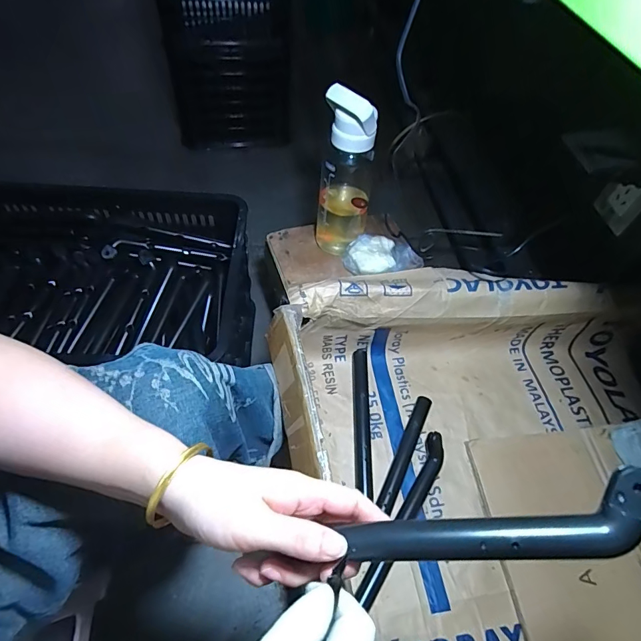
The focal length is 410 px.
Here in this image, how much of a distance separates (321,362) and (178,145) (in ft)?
3.35

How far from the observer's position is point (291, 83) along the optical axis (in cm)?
119.0

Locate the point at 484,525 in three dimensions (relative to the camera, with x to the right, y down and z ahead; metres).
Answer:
(0.098, 0.122, 0.247)

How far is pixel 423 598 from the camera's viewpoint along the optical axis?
48.8 centimetres

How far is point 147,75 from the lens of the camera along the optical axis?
1161mm

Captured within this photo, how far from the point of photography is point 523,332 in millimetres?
664

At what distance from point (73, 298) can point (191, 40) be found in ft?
2.56

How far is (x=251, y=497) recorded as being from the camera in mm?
260

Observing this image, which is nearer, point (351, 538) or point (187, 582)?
point (351, 538)

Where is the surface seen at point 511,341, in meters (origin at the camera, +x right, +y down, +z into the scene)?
(0.319, 0.035, 0.689)

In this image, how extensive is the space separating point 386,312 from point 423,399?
0.14m

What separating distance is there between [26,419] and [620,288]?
0.71m

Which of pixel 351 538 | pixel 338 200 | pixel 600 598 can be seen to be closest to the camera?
pixel 351 538

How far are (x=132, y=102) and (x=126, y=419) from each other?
125.2 centimetres

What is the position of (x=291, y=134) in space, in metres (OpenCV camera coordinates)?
(-0.091, -0.583, 1.299)

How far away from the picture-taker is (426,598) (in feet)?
1.60

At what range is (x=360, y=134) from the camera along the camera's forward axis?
1.952 feet

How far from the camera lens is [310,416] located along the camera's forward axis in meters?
0.47

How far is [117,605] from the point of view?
0.64m

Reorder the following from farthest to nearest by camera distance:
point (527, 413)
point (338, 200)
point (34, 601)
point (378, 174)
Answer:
point (378, 174) → point (338, 200) → point (527, 413) → point (34, 601)

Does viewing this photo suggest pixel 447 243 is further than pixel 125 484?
Yes

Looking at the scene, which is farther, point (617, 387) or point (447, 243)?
point (447, 243)

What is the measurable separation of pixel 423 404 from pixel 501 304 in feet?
0.60
